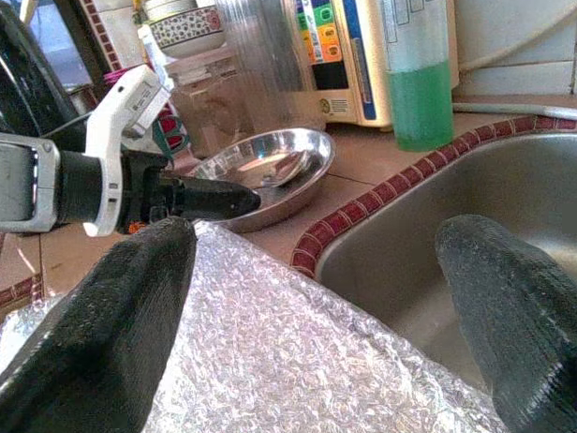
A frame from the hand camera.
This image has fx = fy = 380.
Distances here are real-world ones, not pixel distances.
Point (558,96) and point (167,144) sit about 503 mm from each other.
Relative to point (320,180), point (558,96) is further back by 92 mm.
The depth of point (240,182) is 400 mm.
